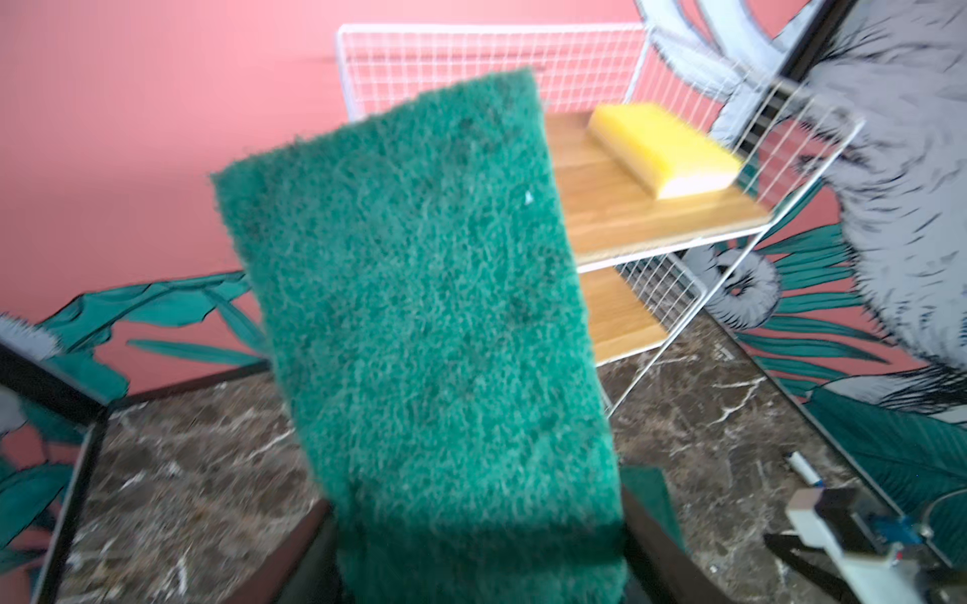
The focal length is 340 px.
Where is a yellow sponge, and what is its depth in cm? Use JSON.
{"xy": [676, 160], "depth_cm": 26.0}
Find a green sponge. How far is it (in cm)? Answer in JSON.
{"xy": [394, 223], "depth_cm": 6.9}
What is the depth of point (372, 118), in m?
0.066
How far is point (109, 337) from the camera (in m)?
0.490
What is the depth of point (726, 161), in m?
0.266
